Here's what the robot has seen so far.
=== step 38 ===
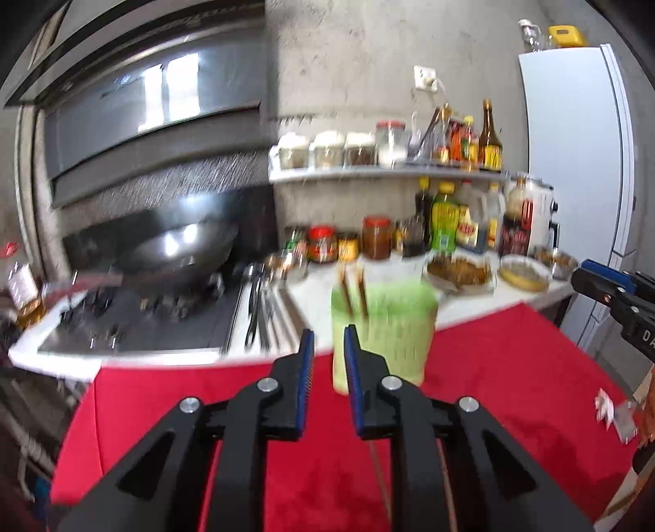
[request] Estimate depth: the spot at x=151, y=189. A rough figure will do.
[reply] Around 0.63 m.
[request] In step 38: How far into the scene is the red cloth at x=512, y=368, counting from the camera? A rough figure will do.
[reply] Around 0.33 m.
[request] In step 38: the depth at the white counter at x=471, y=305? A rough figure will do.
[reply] Around 0.52 m.
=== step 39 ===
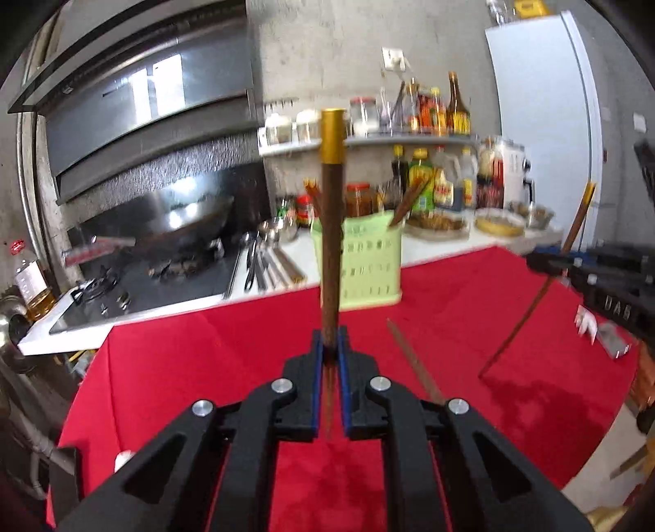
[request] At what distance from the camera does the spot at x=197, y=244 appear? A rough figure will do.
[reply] Around 0.58 m.
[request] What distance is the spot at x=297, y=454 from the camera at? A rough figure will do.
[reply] Around 0.21 m.
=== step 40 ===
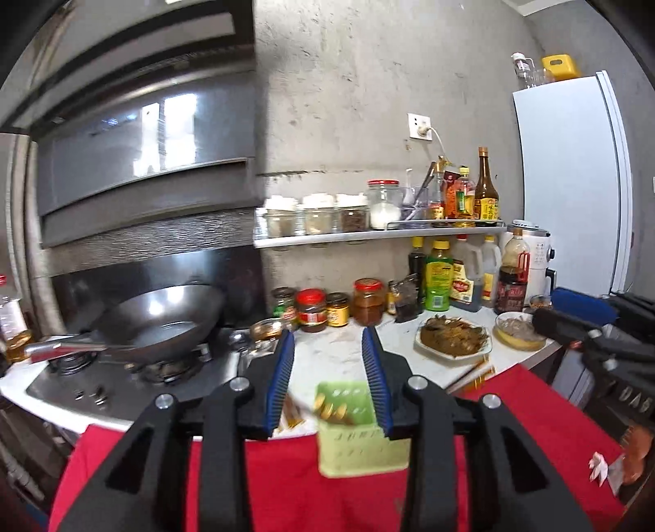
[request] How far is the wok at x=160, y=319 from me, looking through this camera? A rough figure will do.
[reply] Around 0.60 m.
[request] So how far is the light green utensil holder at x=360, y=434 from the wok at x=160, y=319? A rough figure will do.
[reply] Around 0.62 m.
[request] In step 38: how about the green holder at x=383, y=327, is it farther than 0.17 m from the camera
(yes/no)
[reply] Yes.
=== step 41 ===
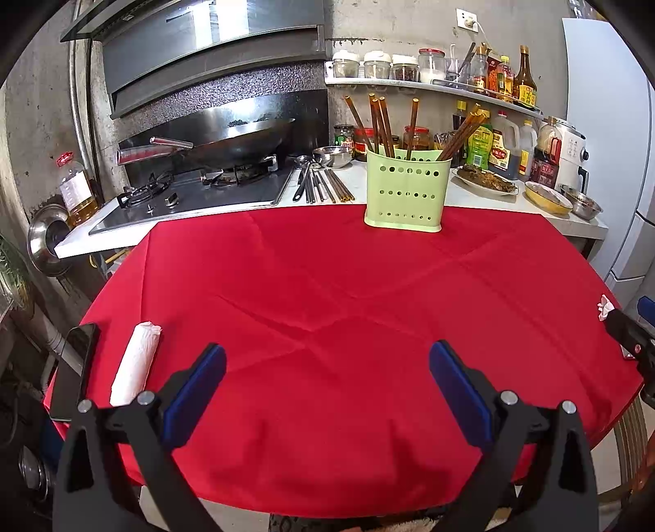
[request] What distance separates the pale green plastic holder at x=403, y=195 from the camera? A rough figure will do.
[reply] Around 0.39 m.
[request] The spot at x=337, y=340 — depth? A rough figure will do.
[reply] Around 0.26 m.
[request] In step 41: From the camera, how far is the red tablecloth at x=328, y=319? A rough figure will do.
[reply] Around 0.28 m.
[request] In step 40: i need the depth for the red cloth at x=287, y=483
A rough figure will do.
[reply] Around 0.27 m.
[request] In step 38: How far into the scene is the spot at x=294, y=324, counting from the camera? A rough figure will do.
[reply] Around 0.51 m.
